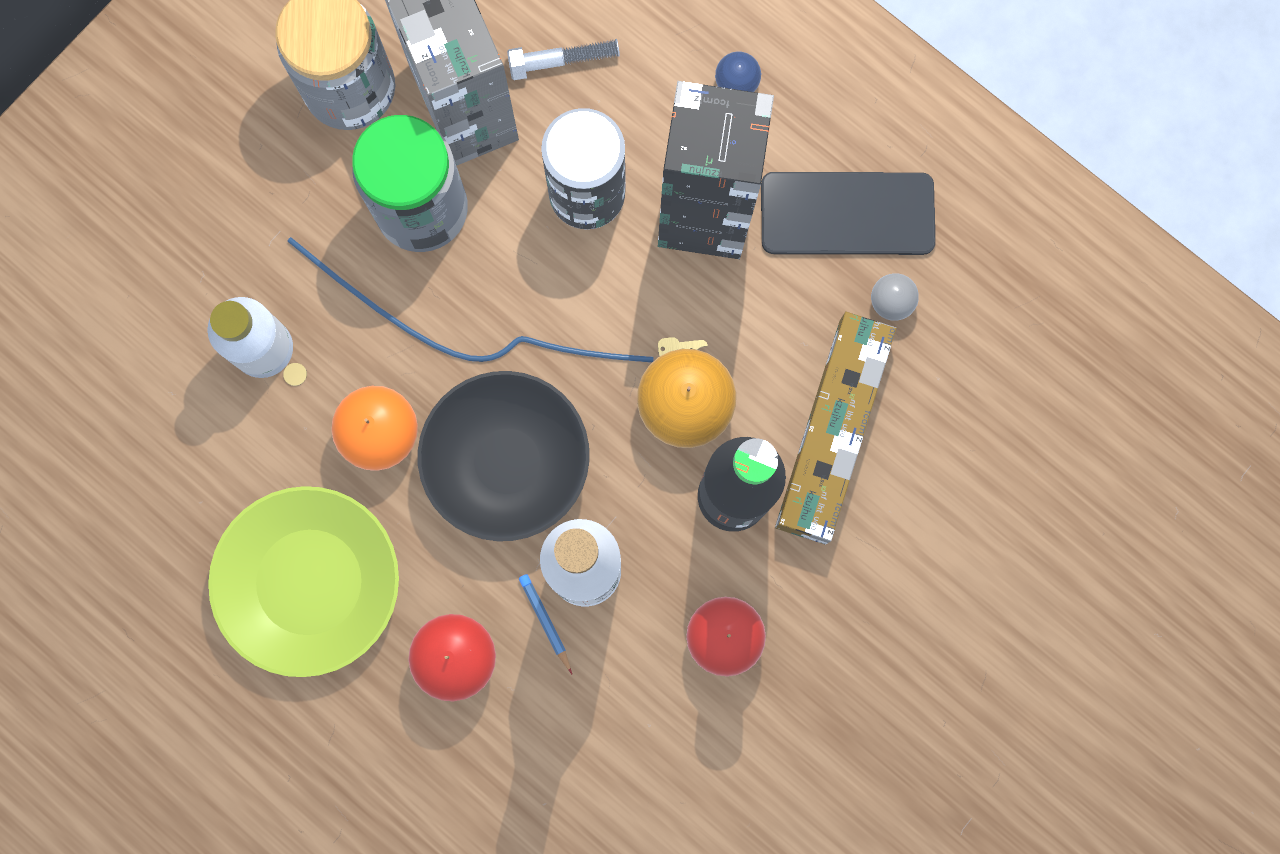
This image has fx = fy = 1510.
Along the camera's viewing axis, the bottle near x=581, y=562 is 1.03 meters out.
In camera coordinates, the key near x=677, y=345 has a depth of 1.28 meters.
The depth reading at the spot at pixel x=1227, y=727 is 1.24 meters.
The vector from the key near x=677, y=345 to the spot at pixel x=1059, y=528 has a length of 0.36 meters.
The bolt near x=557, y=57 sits 1.30 meters from the camera.
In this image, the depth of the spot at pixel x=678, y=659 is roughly 1.25 meters.
